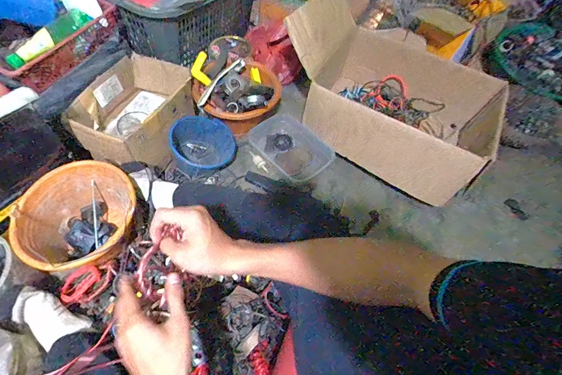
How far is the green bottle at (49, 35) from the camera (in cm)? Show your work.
Edges: (7, 65), (85, 12)
Actual span ~ 23.7 cm
Span in pixels = sqrt((85 - 7)**2 + (65 - 12)**2) = 94 px
Focal length ~ 300 px
Depth = focal length * actual span / span in pixels = 300 * 23.7 / 94 = 75.6 cm
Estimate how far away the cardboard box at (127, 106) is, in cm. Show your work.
Edges: (64, 114), (194, 114)
Actual span ~ 37.2 cm
Span in pixels = 194 - 64 = 130 px
Depth = focal length * actual span / span in pixels = 300 * 37.2 / 130 = 85.8 cm
